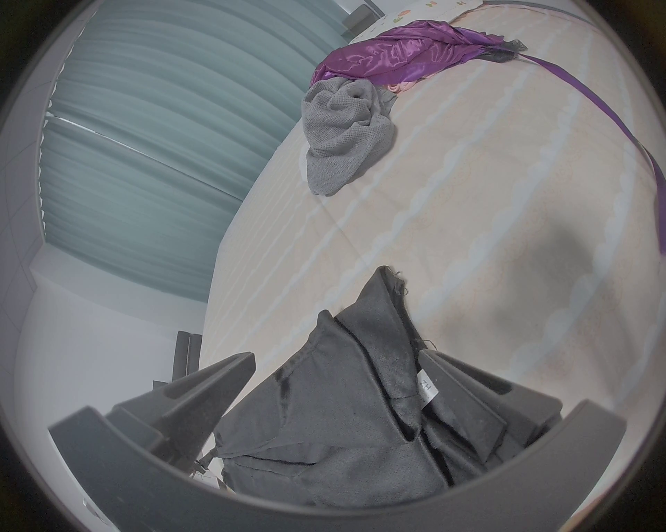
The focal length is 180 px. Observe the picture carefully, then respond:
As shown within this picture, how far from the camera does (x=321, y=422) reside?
147 millimetres

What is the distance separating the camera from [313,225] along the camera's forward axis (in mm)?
295

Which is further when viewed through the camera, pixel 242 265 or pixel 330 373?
pixel 242 265

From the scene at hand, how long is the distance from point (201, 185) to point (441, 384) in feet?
5.53

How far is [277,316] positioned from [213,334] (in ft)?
1.71

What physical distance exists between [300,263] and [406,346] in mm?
205

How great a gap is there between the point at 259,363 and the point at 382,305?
259 millimetres

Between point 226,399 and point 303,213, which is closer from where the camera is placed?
point 226,399

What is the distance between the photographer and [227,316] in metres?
0.50

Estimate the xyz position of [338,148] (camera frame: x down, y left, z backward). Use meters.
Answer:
(-0.169, -0.008, -0.230)

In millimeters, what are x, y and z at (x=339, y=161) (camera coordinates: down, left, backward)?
(-154, -10, -242)

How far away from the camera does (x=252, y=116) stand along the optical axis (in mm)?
953

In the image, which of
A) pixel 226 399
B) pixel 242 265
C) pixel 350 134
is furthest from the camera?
pixel 242 265

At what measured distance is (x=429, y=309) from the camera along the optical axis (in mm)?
128

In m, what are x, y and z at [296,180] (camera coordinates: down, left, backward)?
(-0.223, 0.094, -0.437)

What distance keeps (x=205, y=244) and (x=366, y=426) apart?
1.93m

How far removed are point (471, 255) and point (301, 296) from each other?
212mm

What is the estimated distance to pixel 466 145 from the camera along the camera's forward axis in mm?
135

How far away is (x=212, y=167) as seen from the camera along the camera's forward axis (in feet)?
3.60

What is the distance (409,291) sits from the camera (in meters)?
0.15

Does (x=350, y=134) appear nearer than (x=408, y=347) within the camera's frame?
No

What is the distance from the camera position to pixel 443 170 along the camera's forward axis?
0.15 metres

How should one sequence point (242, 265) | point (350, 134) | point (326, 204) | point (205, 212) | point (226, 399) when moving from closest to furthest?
point (226, 399), point (350, 134), point (326, 204), point (242, 265), point (205, 212)
